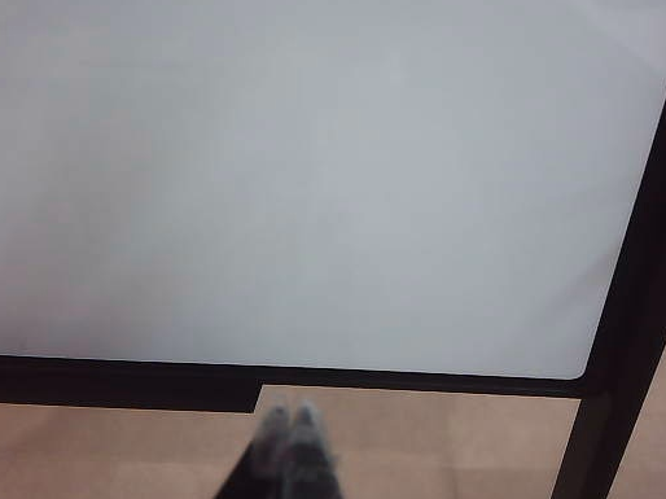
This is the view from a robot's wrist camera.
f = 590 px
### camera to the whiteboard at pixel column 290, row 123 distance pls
It's 12.2 in away.

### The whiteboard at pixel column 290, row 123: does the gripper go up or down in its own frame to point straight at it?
Shift down.

